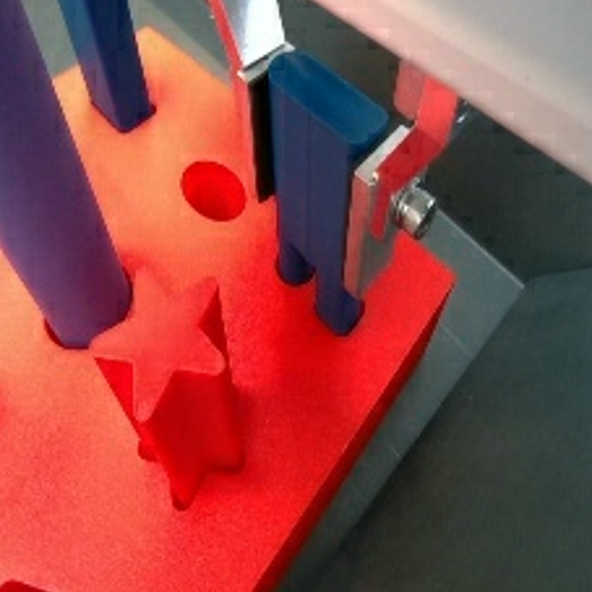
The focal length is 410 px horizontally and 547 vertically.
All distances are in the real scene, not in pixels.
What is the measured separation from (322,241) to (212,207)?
0.332 ft

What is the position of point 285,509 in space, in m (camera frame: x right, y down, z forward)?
(-0.004, 0.055, 0.138)

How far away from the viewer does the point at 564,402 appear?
0.520 ft

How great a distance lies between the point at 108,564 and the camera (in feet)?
0.42

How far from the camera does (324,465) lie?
0.15 meters

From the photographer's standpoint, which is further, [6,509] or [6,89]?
[6,509]

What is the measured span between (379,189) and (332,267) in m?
0.04

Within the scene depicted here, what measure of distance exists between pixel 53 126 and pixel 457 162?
21.8cm

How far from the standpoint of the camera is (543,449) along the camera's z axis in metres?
0.15

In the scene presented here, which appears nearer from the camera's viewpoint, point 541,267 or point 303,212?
point 303,212

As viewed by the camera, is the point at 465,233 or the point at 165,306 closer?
the point at 165,306

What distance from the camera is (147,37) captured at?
259 millimetres

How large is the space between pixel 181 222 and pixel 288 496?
107 millimetres

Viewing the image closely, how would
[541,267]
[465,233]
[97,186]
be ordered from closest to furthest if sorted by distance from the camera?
1. [97,186]
2. [541,267]
3. [465,233]

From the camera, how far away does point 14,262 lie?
13.1cm

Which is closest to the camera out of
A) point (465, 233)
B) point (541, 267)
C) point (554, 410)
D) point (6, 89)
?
point (6, 89)

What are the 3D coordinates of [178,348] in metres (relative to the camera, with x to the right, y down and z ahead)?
(-0.030, 0.010, 0.106)

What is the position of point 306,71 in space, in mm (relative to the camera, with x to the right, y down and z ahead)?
(3, -53, 128)

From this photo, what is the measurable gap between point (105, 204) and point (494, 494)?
193 mm

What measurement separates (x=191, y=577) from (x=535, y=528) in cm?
11.1

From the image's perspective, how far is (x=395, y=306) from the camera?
0.18 m

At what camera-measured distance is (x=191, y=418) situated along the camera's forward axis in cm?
11.9

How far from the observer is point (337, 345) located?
16.7 cm
